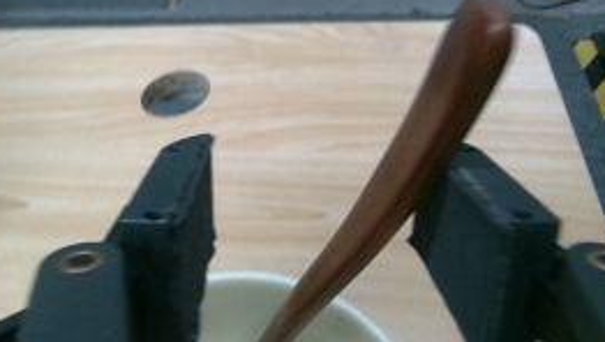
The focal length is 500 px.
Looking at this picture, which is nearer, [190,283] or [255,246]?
[190,283]

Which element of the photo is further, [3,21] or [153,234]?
[3,21]

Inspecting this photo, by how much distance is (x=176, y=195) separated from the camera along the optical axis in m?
0.079

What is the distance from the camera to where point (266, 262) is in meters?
0.251

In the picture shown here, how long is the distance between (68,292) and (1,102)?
35.9cm

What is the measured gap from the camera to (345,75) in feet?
1.122

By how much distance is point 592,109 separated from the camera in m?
1.128

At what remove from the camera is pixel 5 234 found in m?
0.276

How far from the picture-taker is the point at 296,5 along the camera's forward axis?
1.478 m

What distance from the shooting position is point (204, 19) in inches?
58.94

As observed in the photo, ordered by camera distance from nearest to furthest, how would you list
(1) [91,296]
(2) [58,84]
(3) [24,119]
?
(1) [91,296]
(3) [24,119]
(2) [58,84]

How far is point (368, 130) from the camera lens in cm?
30.5

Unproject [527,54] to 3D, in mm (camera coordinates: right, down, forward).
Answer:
(150, -79, 340)

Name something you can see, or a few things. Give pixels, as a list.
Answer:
- wooden spoon (386, 199)

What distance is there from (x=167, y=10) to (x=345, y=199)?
144.5 centimetres

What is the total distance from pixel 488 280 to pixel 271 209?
0.202 meters

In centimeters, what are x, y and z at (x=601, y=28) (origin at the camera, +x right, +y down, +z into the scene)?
(76.8, -36.7, 131.1)

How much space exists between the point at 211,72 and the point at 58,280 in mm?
308
